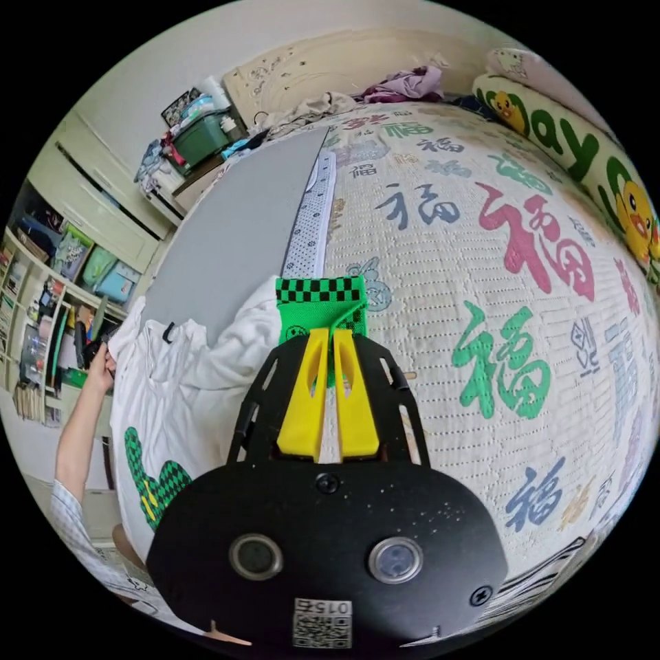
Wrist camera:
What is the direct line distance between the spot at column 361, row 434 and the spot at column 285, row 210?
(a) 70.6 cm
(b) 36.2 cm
b
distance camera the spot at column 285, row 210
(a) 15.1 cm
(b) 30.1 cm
b
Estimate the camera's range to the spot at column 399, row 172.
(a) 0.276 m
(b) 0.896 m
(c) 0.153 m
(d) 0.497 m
a
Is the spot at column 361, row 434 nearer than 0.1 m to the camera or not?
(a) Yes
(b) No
a
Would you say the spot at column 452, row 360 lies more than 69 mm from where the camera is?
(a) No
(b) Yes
b
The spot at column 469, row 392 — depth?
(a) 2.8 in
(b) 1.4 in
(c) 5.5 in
c
